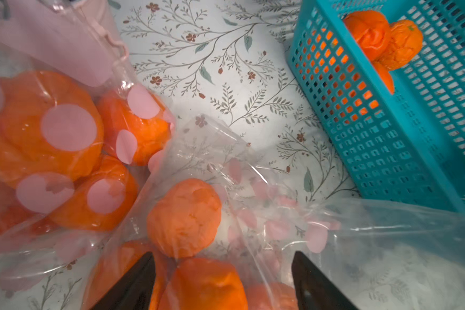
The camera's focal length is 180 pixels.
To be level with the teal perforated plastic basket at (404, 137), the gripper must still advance 0.082 meters.
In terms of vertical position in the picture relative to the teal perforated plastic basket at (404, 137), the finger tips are further down.
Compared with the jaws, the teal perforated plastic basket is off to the right.
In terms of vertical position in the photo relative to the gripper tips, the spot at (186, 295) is further down.
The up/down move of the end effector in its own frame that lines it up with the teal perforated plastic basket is 0.034 meters up.
